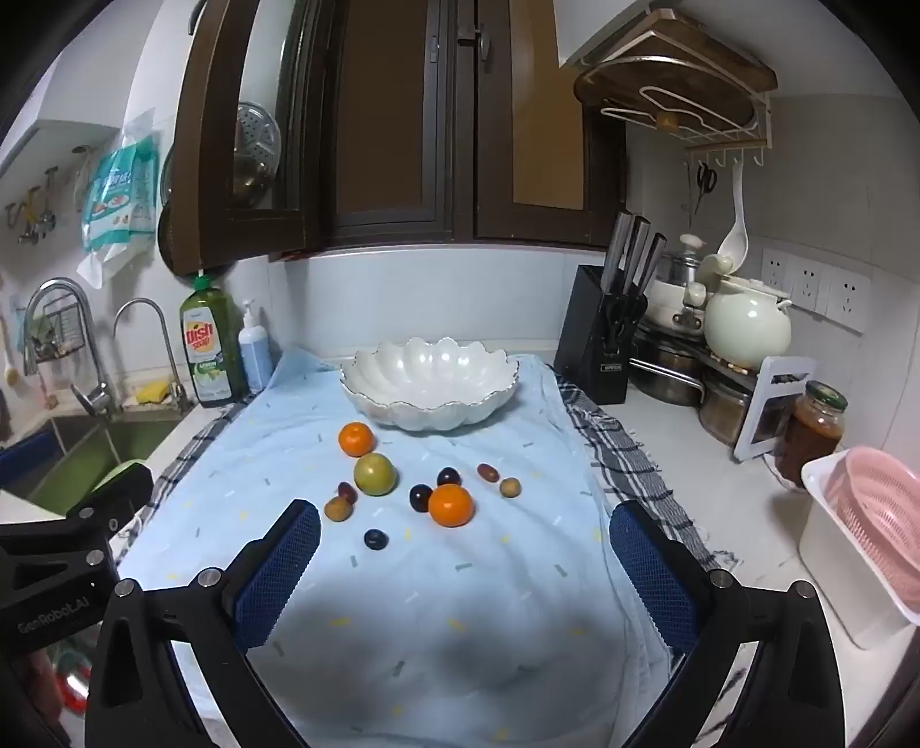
Question: Before the grasp: does the green fruit fit within a 7 centimeters grip aperture? Answer yes or no.
Answer: yes

Question: which is nearer, the white scalloped bowl or the green fruit
Answer: green fruit

Question: What's the range from the camera to the light-blue cloth? (in cm)
Answer: 23.2

